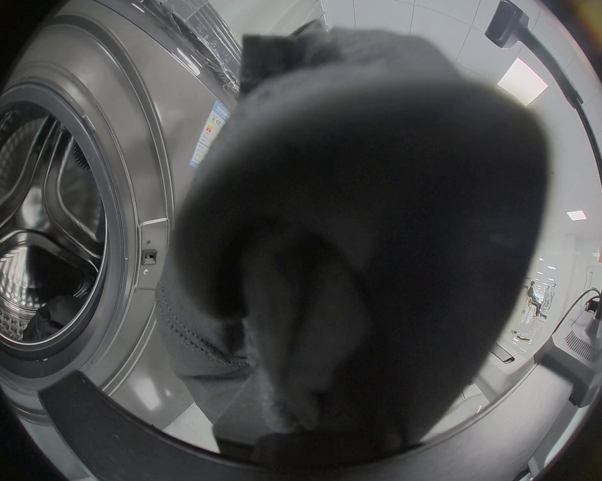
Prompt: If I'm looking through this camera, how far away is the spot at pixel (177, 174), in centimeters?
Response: About 18.2 centimeters.

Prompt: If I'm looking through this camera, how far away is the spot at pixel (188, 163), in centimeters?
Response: About 19.2 centimeters.

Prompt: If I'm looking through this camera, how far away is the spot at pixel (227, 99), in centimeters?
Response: About 20.1 centimeters.

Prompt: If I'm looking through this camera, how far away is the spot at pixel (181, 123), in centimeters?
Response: About 15.5 centimeters.

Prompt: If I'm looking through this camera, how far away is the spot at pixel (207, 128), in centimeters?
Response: About 19.6 centimeters.

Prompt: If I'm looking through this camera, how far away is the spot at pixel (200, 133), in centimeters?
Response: About 18.9 centimeters.

